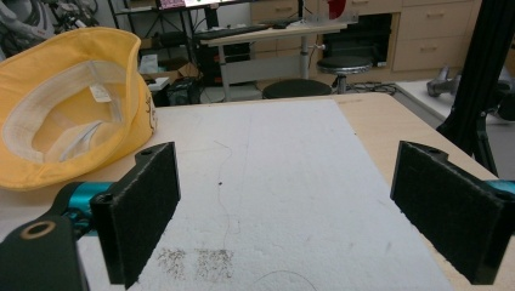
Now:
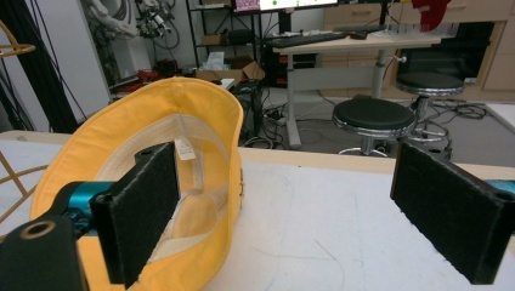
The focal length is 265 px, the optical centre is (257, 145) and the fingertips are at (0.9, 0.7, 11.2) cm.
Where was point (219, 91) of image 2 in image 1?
[123, 34]
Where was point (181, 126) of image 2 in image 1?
[94, 73]
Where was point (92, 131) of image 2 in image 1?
[1, 76]
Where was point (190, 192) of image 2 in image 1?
[104, 120]
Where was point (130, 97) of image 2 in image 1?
[38, 48]
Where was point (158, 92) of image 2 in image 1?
[67, 42]
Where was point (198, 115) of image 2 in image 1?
[107, 58]
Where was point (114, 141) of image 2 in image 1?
[25, 85]
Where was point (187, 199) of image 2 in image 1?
[102, 124]
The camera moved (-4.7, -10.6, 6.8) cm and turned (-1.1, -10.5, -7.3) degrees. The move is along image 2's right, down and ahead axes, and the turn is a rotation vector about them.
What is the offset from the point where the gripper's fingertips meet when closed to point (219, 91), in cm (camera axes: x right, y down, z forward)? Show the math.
Same point in image 1: (123, 34)
Lens distortion: small
With the camera's turn undone = (123, 34) rotated by (1.1, 10.5, 7.3) degrees = (193, 23)
Disparity in y = 23 - 91 = -68 px
Pixels from centre = 23 - 145 = -122 px
Depth = (focal length × move down - pixels from centre × move ahead) / disparity = (265 × (-10.6) - (-122) × 6.8) / (-68) = (-2809 - (-829.6)) / (-68) = -1979.4 / (-68) = 29.1 cm
Right of the camera = (x - centre x) × depth / focal length = (219 - 257) × 29.1 / 265 = -4.2 cm
Down from the camera = (y - centre y) × depth / focal length = (91 - 145) × 29.1 / 265 = -5.9 cm
From the fingertips = (right, down, depth) - fingertips = (-4.2, -5.9, 29.1) - (0.9, 0.7, 11.2) = (-5.1, -6.6, 17.9) cm
Would closing now pinch that exact spot? no
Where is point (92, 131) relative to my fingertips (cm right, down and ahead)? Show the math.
Same point in image 1: (1, 76)
Lens distortion: small
With the camera's turn undone = (1, 76) rotated by (1.1, 10.5, 7.3) degrees = (89, 55)
Disparity in y = 55 - 131 = -76 px
Pixels from centre = 55 - 145 = -90 px
Depth = (focal length × move down - pixels from centre × move ahead) / disparity = (265 × (-10.6) - (-90) × 6.8) / (-76) = (-2809 - (-612)) / (-76) = -2197 / (-76) = 28.9 cm
Right of the camera = (x - centre x) × depth / focal length = (92 - 257) × 28.9 / 265 = -18.0 cm
Down from the camera = (y - centre y) × depth / focal length = (131 - 145) × 28.9 / 265 = -1.5 cm
From the fingertips = (right, down, depth) - fingertips = (-18.0, -1.5, 28.9) - (0.9, 0.7, 11.2) = (-18.9, -2.2, 17.7) cm
Would closing now pinch that exact spot? no
